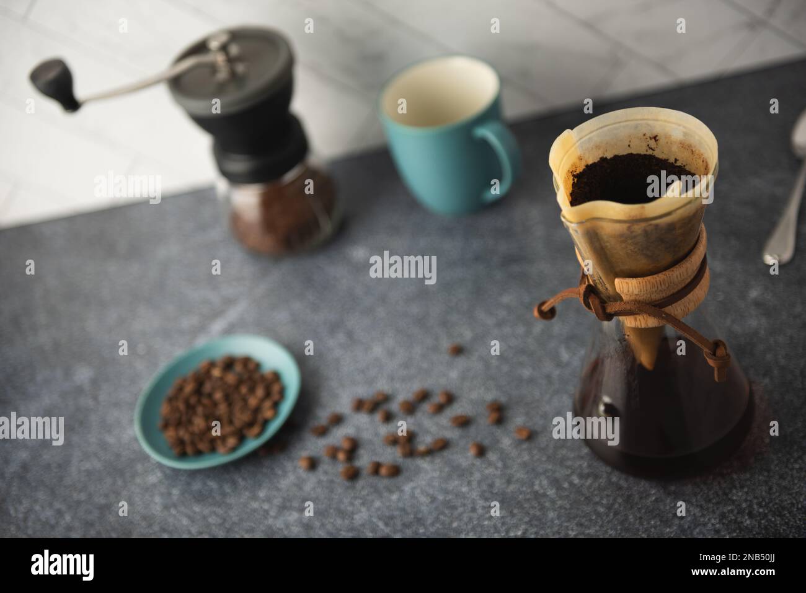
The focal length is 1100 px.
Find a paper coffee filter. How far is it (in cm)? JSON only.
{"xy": [633, 223], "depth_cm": 53.9}
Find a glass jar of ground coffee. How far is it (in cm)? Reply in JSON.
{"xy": [277, 193], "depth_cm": 85.9}
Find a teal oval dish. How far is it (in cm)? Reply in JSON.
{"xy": [190, 364], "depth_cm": 80.4}
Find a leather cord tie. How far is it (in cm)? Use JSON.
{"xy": [643, 308], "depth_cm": 57.4}
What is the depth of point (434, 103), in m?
0.867
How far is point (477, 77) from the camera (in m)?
0.843
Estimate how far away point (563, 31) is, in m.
0.879
